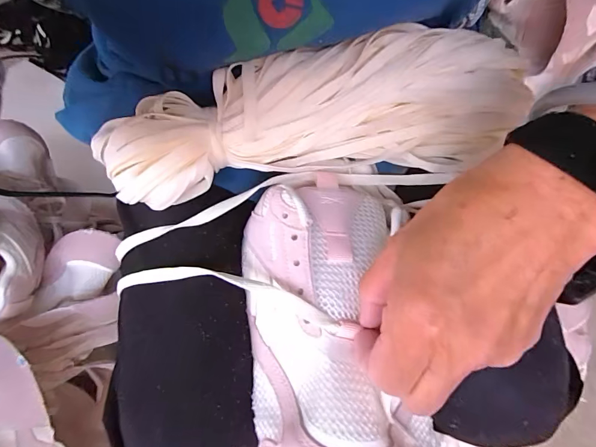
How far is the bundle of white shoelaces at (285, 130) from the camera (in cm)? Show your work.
Edge pixels: (91, 146), (531, 91)
Physical span ~ 31.3 cm
Span in pixels = sqrt((531 - 91)**2 + (146 - 91)**2) = 443 px
Focal length ~ 350 px
Depth = focal length * physical span / span in pixels = 350 * 31.3 / 443 = 24.7 cm
